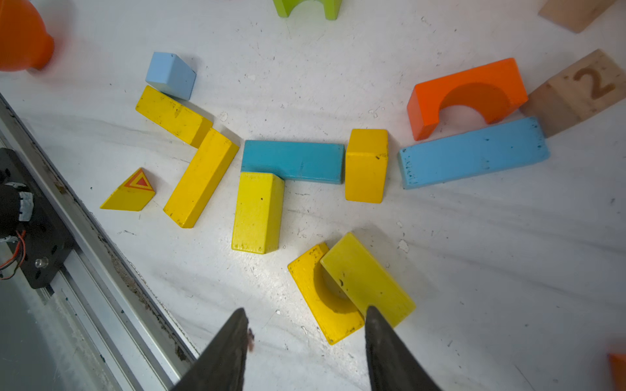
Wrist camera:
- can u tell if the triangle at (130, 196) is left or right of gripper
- Easy: left.
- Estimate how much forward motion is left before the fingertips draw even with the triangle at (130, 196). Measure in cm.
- The triangle at (130, 196) is 13.0 cm ahead.
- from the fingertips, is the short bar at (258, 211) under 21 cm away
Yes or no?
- yes
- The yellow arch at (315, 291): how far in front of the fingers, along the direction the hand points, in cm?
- Around 4.8 cm forward.
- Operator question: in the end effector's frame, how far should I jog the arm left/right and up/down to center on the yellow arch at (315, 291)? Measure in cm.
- In the gripper frame, pointing the fingers straight at the yellow arch at (315, 291) calls for a shift of 0.7 cm to the right and 3.8 cm down.
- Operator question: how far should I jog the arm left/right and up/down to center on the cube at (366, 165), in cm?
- You'd go 4.4 cm to the right and 3.4 cm up.
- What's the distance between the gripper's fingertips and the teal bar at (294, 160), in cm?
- Approximately 11.9 cm.
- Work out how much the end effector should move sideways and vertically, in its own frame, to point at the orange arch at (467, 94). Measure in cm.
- The alignment correction needed for the orange arch at (467, 94) in the gripper's frame is 11.5 cm to the right and 7.8 cm up.
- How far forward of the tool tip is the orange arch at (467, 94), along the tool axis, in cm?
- Looks like 10.7 cm.
